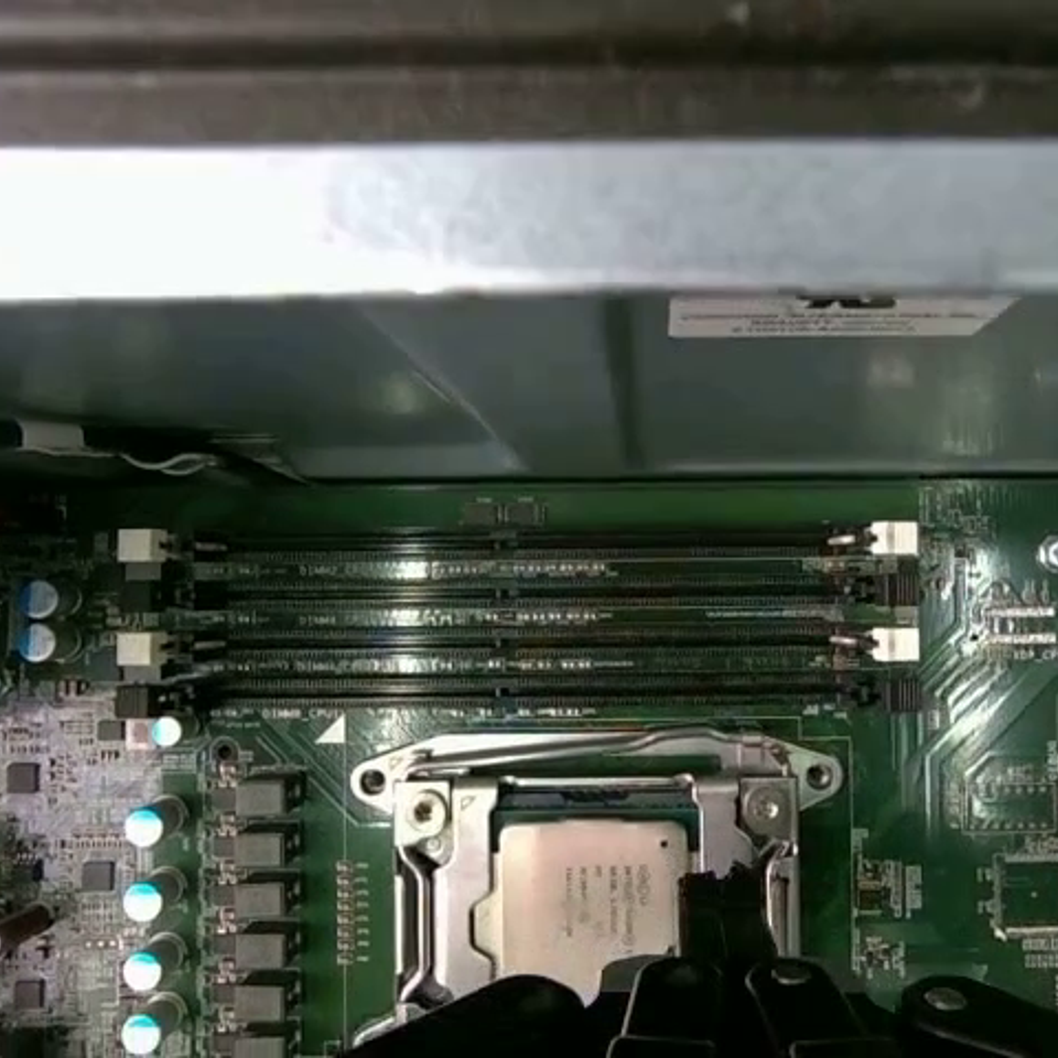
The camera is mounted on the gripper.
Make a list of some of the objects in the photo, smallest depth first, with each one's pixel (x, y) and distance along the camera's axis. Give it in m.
1. silver screw: [944, 999], 0.099 m
2. cylindrical capacitor: [148, 898], 0.174 m
3. cylindrical capacitor: [162, 818], 0.176 m
4. cylindrical capacitor: [162, 955], 0.176 m
5. cylindrical capacitor: [170, 730], 0.176 m
6. cylindrical capacitor: [38, 642], 0.176 m
7. cylindrical capacitor: [40, 600], 0.177 m
8. silver screw: [428, 810], 0.179 m
9. silver screw: [763, 805], 0.179 m
10. black RAM slot: [521, 662], 0.184 m

